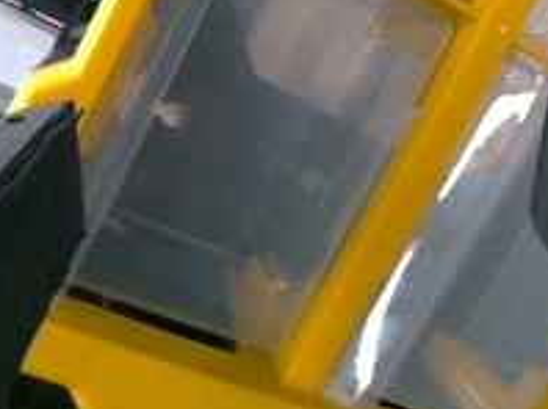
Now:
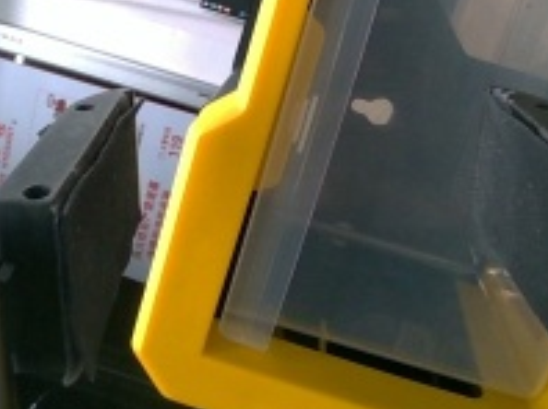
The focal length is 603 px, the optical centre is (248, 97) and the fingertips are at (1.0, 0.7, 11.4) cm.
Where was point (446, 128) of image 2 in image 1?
[234, 133]
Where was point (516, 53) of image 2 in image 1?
[296, 80]
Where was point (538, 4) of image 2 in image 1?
[319, 40]
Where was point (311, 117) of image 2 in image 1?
[134, 94]
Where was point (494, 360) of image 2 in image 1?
[247, 324]
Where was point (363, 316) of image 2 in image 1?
[144, 284]
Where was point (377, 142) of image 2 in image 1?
[169, 142]
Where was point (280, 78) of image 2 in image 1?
[114, 55]
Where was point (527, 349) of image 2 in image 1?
[274, 317]
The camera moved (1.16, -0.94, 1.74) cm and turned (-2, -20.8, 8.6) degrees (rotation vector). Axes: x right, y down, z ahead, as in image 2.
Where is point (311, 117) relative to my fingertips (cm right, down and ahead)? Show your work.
Same point in image 1: (134, 94)
Lens distortion: small
Corrected for the turn = (134, 94) rotated by (2, 20.8, -8.6) degrees = (354, 73)
Shift in y = 73 − 117 = -44 px
Pixels from centre = 73 − 97 = -24 px
Depth = (focal length × move down − pixels from centre × move ahead) ÷ shift = (603 × (-0.94) − (-24) × 1.74) ÷ (-44) = (-566.82 − (-41.76)) ÷ (-44) = -525.06 ÷ (-44) = 11.9 cm
Right of the camera = (x − centre x) × depth ÷ focal length = (311 − 248) × 11.9 ÷ 603 = 1.2 cm
Down from the camera = (y − centre y) × depth ÷ focal length = (117 − 97) × 11.9 ÷ 603 = 0.4 cm
Offset = (right, down, depth) − fingertips = (1.2, 0.4, 11.9) − (1.0, 0.7, 11.4) = (0.2, -0.3, 0.5) cm
Between the fingers? maybe
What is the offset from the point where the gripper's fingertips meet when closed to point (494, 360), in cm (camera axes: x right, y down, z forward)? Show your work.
Same point in image 1: (247, 324)
Lens distortion: small
Corrected for the turn = (247, 324) rotated by (2, 20.8, -8.6) degrees = (510, 297)
Shift in y = 297 − 360 = -63 px
Pixels from centre = 297 − 97 = 200 px
Depth = (focal length × move down − pixels from centre × move ahead) ÷ shift = (603 × (-0.94) − 200 × 1.74) ÷ (-63) = (-566.82 − 348) ÷ (-63) = -914.82 ÷ (-63) = 14.5 cm
Right of the camera = (x − centre x) × depth ÷ focal length = (494 − 248) × 14.5 ÷ 603 = 5.9 cm
Down from the camera = (y − centre y) × depth ÷ focal length = (360 − 97) × 14.5 ÷ 603 = 6.3 cm
Offset = (right, down, depth) − fingertips = (5.9, 6.3, 14.5) − (1.0, 0.7, 11.4) = (4.9, 5.6, 3.1) cm
Between the fingers? no
